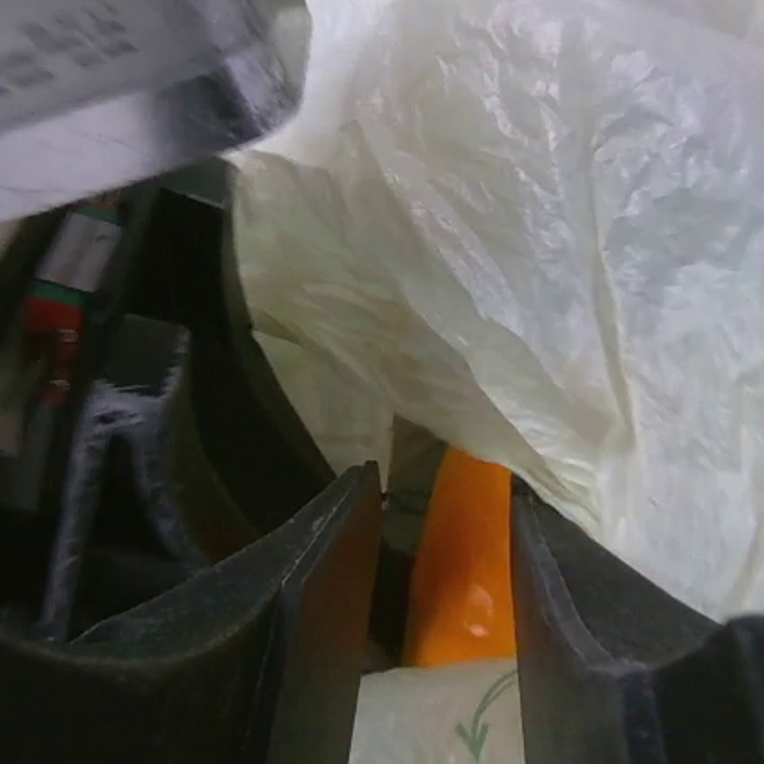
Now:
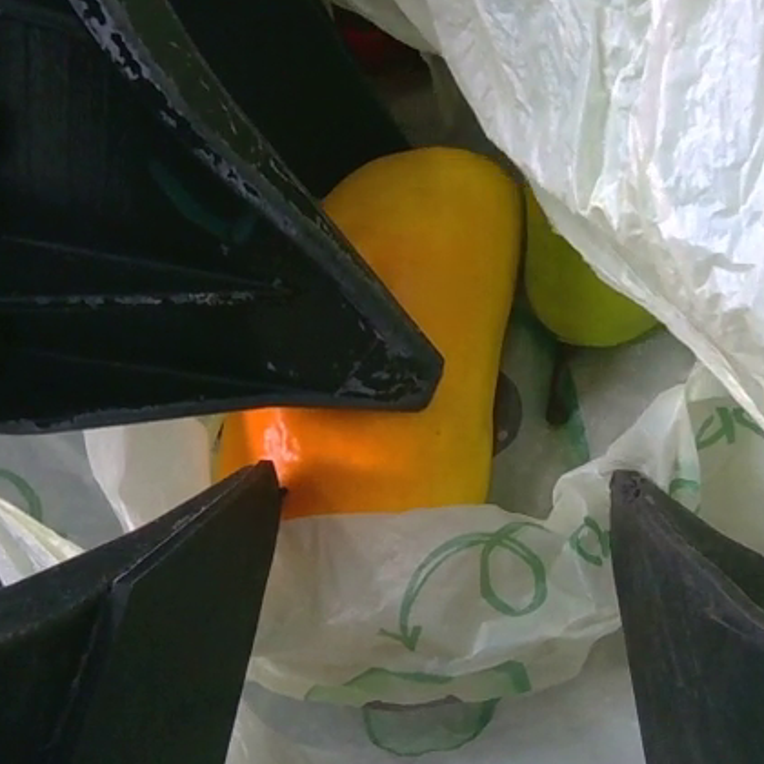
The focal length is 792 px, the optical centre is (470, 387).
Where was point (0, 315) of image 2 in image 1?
moved
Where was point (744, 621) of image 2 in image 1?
on the gripper
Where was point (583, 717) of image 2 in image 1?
out of view
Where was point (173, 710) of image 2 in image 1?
on the gripper
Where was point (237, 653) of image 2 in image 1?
on the gripper
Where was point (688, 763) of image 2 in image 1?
on the gripper
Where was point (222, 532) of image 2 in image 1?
on the gripper
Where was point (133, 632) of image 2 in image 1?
on the gripper
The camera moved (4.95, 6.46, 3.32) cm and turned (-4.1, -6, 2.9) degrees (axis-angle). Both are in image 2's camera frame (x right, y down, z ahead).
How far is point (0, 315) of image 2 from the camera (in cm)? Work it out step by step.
In image 1: it moved, so can't triangulate
Estimated depth: about 11.1 cm
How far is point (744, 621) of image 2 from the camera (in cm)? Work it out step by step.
In image 1: it moves with the camera, so can't triangulate
Estimated depth: about 7.9 cm
